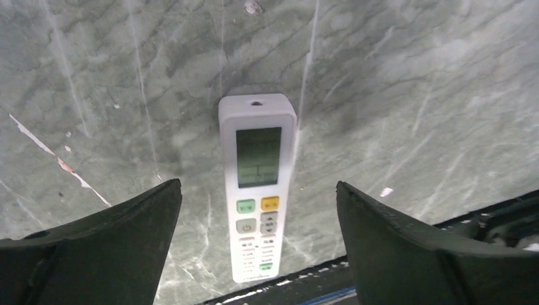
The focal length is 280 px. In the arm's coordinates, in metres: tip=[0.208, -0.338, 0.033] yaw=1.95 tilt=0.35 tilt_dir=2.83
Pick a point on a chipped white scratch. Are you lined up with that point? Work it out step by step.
Chipped white scratch: pixel (64, 166)
Spot straight below the gripper: (257, 186)
Offset right in the picture ≈ -0.098 m
Offset up in the picture ≈ 0.012 m
Picture right, in the arm's axes = (cos(yaw), sin(yaw)) = (cos(1.95), sin(1.95)) = (-0.370, 0.929)
Picture up, in the arm's axes = (-sin(yaw), cos(yaw)) = (-0.929, -0.370)
Move = offset right × picture right + offset up × picture up = -0.098 × (-0.370, 0.929) + 0.012 × (-0.929, -0.370) = (0.025, -0.095) m
Target = tip + move = (0.208, -0.338) + (0.025, -0.095) = (0.233, -0.433) m
Distance to move = √(0.025² + (-0.095)²) = 0.098 m
Lined up (within 0.02 m)? 0.098 ≥ 0.02, so no
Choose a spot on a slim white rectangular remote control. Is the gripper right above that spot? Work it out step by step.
Slim white rectangular remote control: pixel (257, 117)
Spot straight below the gripper: (257, 186)
Offset right in the picture ≈ 0.000 m
Offset up in the picture ≈ 0.043 m
Picture right, in the arm's axes = (cos(yaw), sin(yaw)) = (cos(1.95), sin(1.95)) = (-0.370, 0.929)
Picture up, in the arm's axes = (-sin(yaw), cos(yaw)) = (-0.929, -0.370)
Move = offset right × picture right + offset up × picture up = 0.000 × (-0.370, 0.929) + 0.043 × (-0.929, -0.370) = (-0.040, -0.016) m
Target = tip + move = (0.208, -0.338) + (-0.040, -0.016) = (0.168, -0.354) m
Distance to move = √((-0.040)² + (-0.016)²) = 0.043 m
Lined up (within 0.02 m)? 0.043 ≥ 0.02, so no
